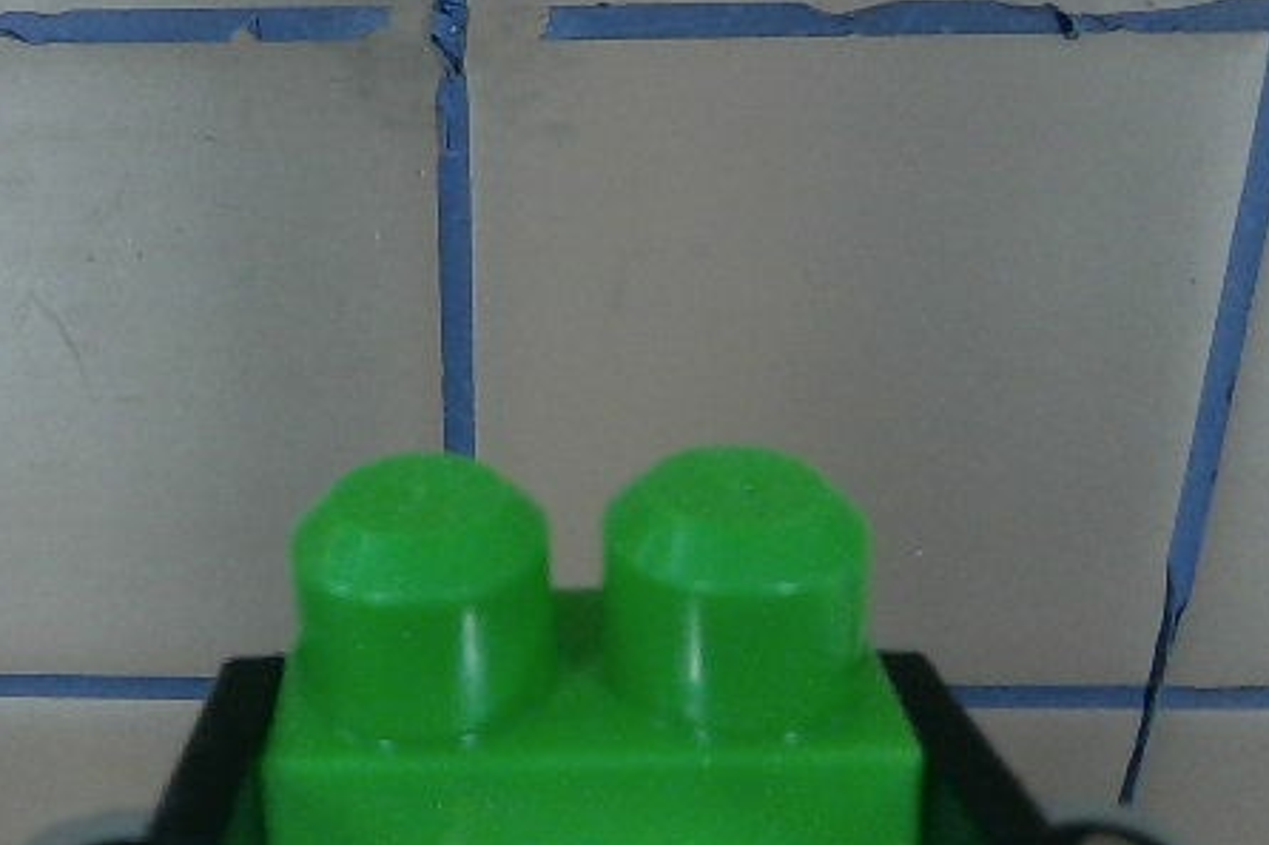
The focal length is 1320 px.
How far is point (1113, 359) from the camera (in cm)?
41.2
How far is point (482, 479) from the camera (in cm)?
13.5
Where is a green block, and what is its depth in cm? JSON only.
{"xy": [672, 743], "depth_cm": 12.1}
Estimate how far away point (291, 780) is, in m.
0.122
